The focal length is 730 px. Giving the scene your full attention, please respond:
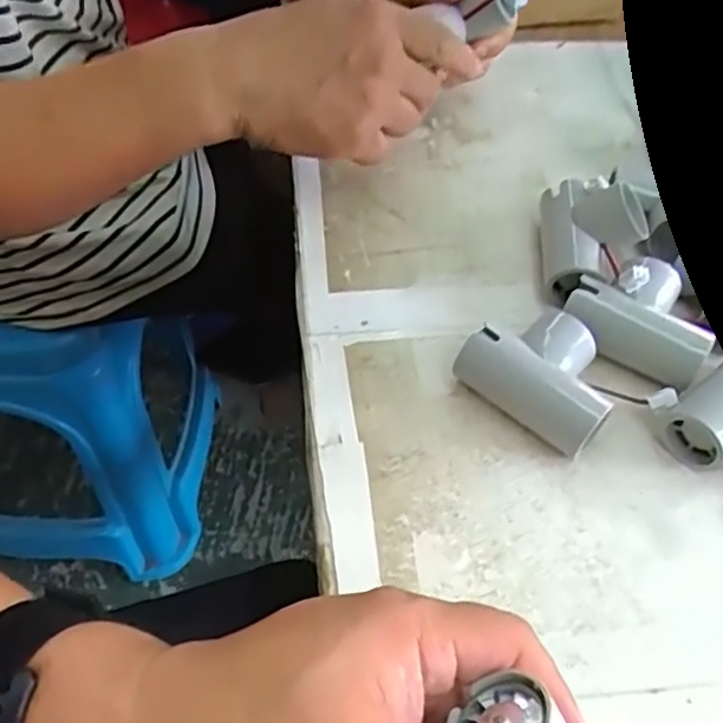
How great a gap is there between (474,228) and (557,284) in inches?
2.87

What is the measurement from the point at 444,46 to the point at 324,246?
130 millimetres

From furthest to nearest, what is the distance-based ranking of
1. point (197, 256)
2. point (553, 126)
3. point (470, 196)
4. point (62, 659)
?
point (197, 256)
point (553, 126)
point (470, 196)
point (62, 659)

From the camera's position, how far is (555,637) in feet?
1.002

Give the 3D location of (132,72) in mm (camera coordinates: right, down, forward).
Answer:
(-116, -147, 372)

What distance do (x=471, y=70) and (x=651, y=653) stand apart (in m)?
0.333

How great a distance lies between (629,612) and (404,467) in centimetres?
11.6

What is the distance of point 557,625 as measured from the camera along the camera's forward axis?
1.010ft

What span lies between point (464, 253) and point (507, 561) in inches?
7.45

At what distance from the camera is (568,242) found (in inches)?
16.12

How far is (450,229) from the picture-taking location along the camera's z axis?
1.473 ft

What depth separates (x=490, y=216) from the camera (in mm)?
459

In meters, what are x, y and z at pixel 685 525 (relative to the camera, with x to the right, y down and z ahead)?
(0.151, 0.076, 0.342)

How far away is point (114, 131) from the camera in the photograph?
393mm

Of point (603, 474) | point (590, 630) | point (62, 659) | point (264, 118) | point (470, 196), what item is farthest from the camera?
point (470, 196)

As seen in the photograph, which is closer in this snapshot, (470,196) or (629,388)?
(629,388)

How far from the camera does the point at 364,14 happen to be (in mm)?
390

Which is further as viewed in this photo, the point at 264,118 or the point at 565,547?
the point at 264,118

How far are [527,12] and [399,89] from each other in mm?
248

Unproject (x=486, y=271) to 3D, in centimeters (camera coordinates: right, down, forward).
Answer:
(7.3, -5.3, 43.1)

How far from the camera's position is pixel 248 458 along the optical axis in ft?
3.944

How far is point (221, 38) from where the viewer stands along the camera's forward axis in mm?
382
